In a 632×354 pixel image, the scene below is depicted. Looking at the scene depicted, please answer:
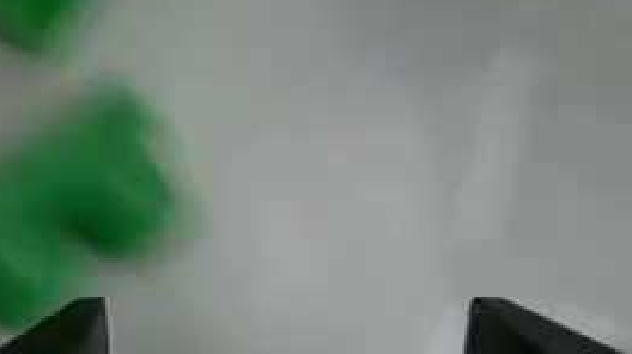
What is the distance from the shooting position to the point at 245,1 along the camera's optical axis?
0.227 meters

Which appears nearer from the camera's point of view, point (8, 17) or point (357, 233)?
point (8, 17)

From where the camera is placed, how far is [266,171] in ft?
0.708

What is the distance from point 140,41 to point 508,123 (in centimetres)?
10.8

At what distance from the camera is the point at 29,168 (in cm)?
17.5

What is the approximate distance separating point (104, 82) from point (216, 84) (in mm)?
32

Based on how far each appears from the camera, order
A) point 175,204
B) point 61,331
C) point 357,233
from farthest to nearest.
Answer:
point 357,233
point 175,204
point 61,331

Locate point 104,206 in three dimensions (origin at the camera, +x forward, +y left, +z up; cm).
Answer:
(17.8, 5.0, -0.7)

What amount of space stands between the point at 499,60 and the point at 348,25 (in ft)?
0.149

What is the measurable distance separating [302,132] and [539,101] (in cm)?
7.1

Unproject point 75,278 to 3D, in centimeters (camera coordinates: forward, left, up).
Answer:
(19.8, 6.4, -2.7)

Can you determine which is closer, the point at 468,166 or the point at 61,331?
the point at 61,331

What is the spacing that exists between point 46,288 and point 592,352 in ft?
0.418

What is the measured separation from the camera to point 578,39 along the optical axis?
0.244 meters

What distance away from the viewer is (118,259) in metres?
0.198

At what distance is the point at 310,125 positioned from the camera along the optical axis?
0.221 meters

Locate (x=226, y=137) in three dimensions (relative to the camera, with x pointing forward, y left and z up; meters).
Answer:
(0.216, 0.026, 0.011)

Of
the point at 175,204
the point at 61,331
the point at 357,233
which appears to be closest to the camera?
the point at 61,331

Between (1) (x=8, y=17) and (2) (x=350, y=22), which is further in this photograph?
(2) (x=350, y=22)

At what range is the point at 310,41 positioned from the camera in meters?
0.228

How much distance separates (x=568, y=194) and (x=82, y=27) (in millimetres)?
146

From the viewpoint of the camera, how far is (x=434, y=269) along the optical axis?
0.715 ft

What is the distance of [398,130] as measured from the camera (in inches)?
8.89
